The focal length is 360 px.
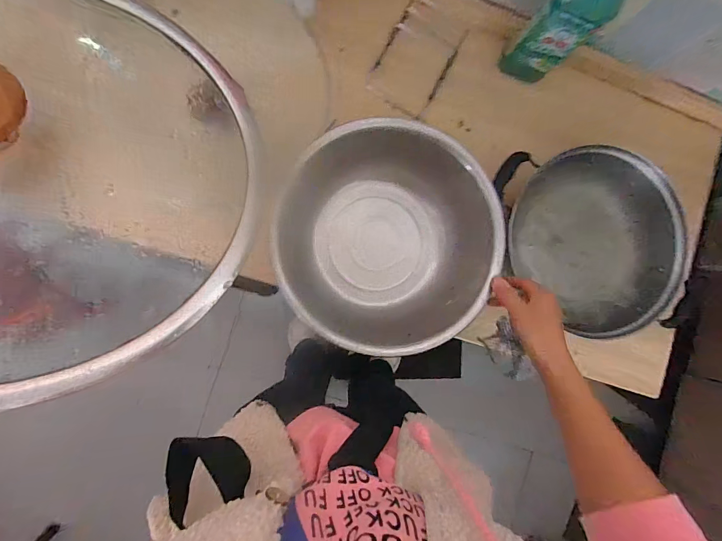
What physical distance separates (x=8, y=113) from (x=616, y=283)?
66.3cm

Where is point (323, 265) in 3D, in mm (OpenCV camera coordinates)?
(-55, -7, 527)

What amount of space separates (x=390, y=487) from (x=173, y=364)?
111.3 centimetres

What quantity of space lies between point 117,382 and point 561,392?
1249mm

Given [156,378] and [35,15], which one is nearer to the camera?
[35,15]

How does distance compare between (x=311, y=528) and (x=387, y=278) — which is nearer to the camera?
(x=311, y=528)

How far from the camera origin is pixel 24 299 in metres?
0.52

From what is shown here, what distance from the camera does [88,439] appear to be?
108.3cm

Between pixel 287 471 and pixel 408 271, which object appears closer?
pixel 287 471

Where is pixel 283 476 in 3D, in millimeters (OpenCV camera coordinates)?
(-71, 188, 328)

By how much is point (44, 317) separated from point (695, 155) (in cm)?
106.5

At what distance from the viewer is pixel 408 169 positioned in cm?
48.5

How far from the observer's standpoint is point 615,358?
61.6 centimetres

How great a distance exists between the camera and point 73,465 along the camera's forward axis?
41.80 inches

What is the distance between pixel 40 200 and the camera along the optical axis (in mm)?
499

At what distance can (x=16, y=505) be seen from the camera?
1011mm

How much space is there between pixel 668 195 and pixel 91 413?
1.48m

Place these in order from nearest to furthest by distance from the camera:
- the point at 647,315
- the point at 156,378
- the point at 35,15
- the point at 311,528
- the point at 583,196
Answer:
1. the point at 311,528
2. the point at 35,15
3. the point at 647,315
4. the point at 583,196
5. the point at 156,378

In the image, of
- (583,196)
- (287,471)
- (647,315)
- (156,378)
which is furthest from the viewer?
(156,378)

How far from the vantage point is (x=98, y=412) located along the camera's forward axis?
1.10 metres

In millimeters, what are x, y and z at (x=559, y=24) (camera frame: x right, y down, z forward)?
(244, -303, 442)

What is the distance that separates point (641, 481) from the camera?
300 millimetres

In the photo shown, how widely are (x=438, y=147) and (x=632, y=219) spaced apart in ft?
1.04
